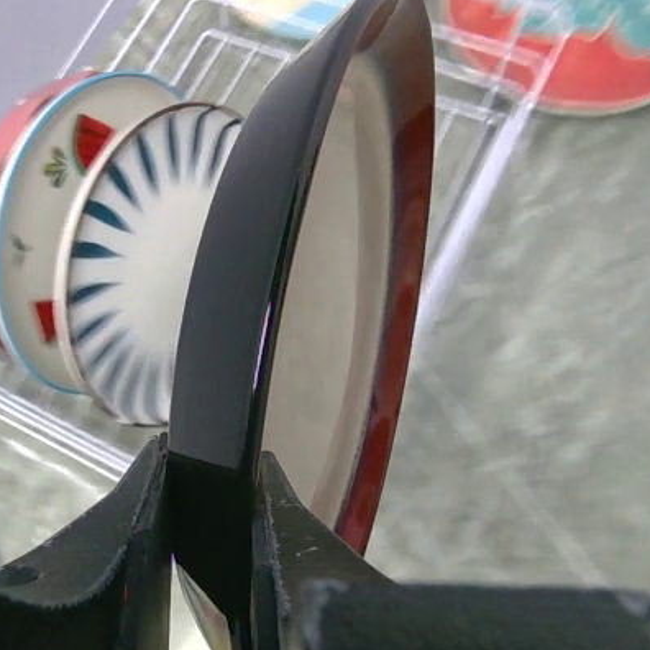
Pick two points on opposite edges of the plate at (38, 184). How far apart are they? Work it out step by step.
True span ≈ 16.9 cm
Edge pixels: (14, 355), (110, 73)
Apparent span = √((110 − 14)² + (355 − 73)²) = 298 px
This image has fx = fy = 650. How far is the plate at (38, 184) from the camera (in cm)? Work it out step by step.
Depth = focal length × true span ÷ apparent span = 650 × 16.9 ÷ 298 = 36.9 cm
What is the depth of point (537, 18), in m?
0.536
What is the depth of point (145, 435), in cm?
49.1
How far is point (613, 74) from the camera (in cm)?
50.7
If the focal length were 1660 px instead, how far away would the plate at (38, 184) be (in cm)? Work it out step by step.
Depth = focal length × true span ÷ apparent span = 1660 × 16.9 ÷ 298 = 94.1 cm
